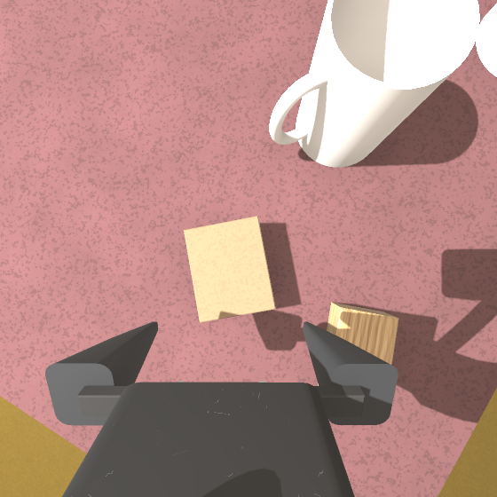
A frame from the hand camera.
Input: How much must you move, and which ways, to put your fingers on the box near x=229, y=269? No need to be exact.
Output: left 0 centimeters; up 2 centimeters; forward 6 centimeters
Input: How far is the surface at x=391, y=49 beyond where the jaws currently end, along the gripper axis?
[A] 13 centimeters
[B] 9 centimeters
Output: B
Input: distance from fingertips to the mug near x=379, y=54?
[A] 25 centimeters
[B] 52 centimeters
[C] 111 centimeters
Output: A
